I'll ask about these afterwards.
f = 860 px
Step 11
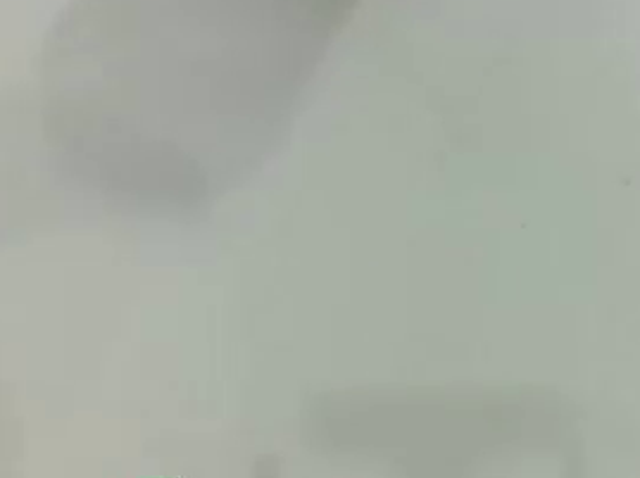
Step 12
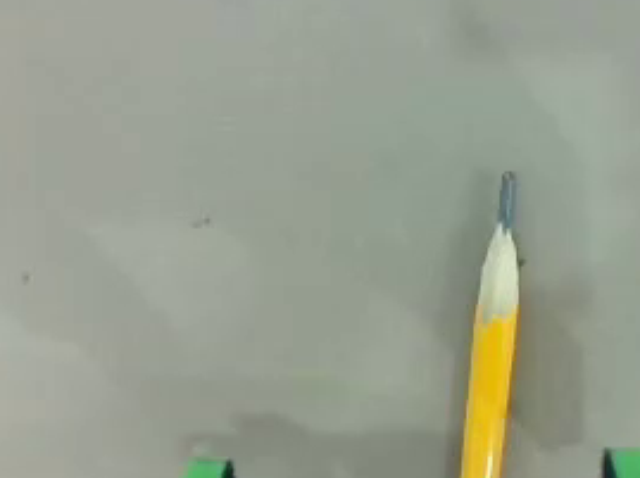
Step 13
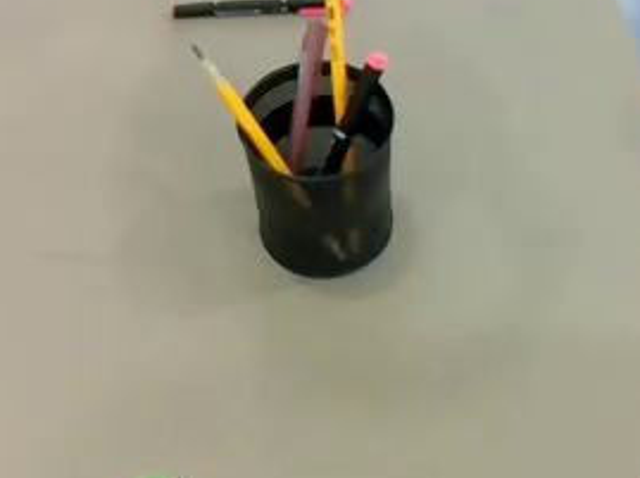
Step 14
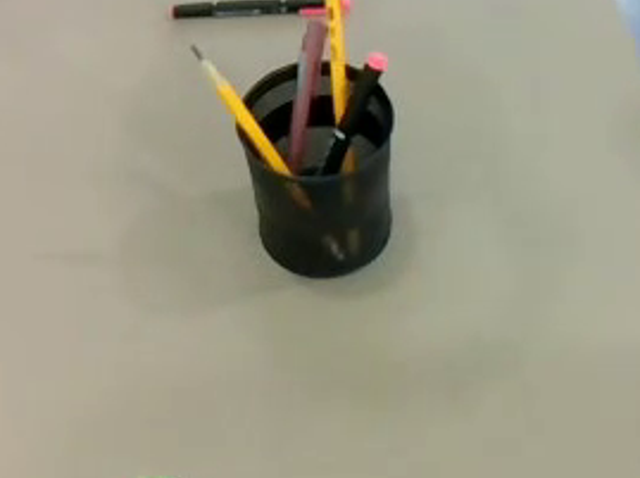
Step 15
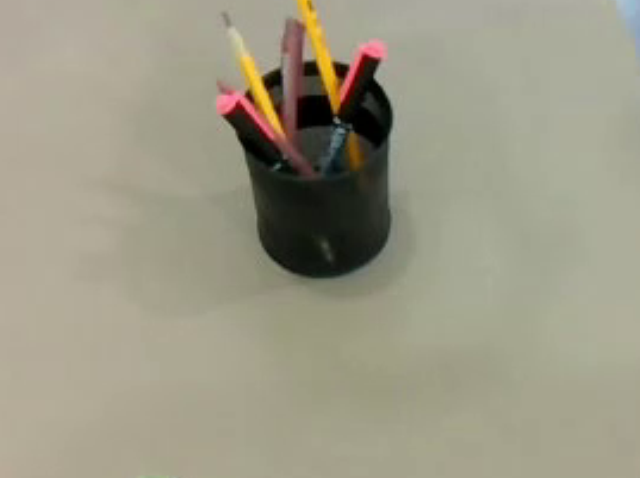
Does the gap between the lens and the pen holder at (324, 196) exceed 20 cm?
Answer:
Yep.
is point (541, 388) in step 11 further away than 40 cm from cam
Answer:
Nope.
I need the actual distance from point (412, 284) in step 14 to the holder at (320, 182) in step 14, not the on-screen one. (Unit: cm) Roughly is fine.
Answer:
The distance is about 11 cm.
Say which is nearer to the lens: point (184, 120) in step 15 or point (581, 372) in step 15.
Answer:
Point (581, 372) in step 15 is in front.
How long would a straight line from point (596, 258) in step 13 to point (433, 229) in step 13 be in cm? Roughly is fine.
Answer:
About 10 cm.
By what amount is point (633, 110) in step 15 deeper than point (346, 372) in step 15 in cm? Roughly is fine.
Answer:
Roughly 9 cm farther from the camera.
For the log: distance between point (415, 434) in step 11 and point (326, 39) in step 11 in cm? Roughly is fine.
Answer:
My estimate is 13 cm.
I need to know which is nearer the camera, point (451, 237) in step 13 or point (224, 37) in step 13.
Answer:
Going with point (451, 237) in step 13.
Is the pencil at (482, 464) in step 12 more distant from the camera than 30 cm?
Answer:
Nope.
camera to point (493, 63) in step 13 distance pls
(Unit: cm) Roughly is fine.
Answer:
I'd estimate 60 cm.
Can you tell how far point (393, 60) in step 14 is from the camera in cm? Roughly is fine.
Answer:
It's 60 cm away.
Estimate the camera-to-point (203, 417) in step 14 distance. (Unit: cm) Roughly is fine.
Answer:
Around 47 cm.
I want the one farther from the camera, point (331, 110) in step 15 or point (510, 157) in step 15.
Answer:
That's point (510, 157) in step 15.
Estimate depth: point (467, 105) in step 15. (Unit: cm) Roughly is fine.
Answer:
58 cm, roughly.
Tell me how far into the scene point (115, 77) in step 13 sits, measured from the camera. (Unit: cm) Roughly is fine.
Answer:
I'd estimate 61 cm.
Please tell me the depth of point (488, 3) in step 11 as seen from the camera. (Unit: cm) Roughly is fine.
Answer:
29 cm from the camera.
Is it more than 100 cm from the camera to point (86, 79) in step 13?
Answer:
Nope.
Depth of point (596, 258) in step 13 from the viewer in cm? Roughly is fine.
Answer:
It's roughly 51 cm from the lens.
